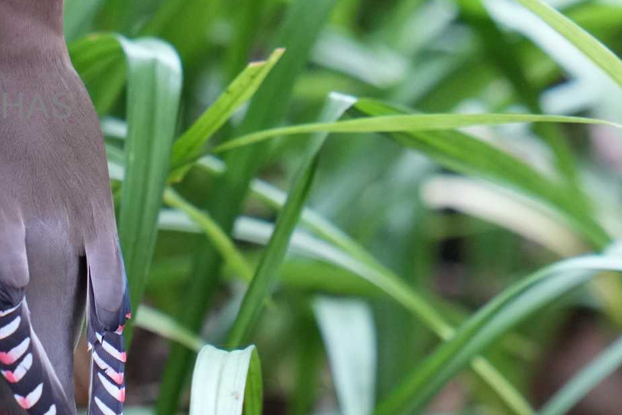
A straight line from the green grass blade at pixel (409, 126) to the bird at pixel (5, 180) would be 9 cm long.
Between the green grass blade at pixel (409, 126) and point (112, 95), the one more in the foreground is the green grass blade at pixel (409, 126).
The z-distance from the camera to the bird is 41 cm.
